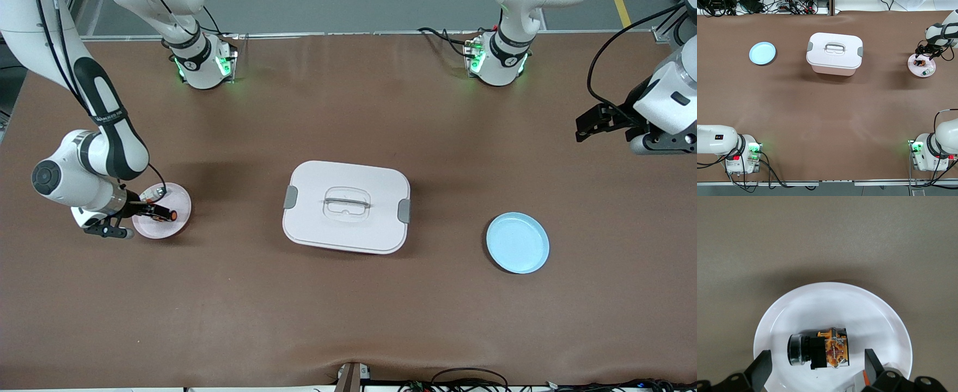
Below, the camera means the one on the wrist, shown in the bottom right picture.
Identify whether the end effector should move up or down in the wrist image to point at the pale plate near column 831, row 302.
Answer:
Up
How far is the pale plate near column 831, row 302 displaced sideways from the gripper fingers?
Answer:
Right by 0.6 inches
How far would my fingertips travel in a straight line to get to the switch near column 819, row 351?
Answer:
0.3 inches
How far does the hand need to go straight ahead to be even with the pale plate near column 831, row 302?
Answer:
1.0 inches
